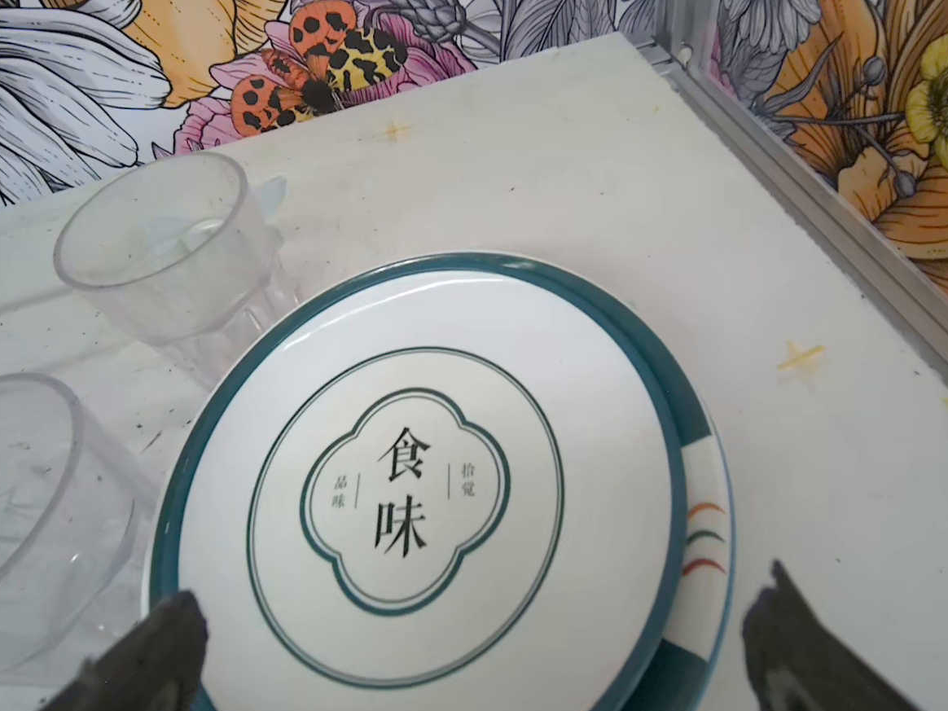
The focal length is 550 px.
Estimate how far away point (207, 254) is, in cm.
21.8
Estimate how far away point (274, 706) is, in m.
0.163
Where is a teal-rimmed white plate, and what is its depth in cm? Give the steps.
Position in the image: (449, 515)
Edges: (161, 513), (730, 507)
Span in the image = sqrt((730 - 161)^2 + (513 - 507)^2) = 569 px
True span: about 19.5 cm
Depth = focal length * true span / span in the image = 550 * 19.5 / 569 = 18.8 cm
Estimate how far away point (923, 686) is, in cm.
17.0
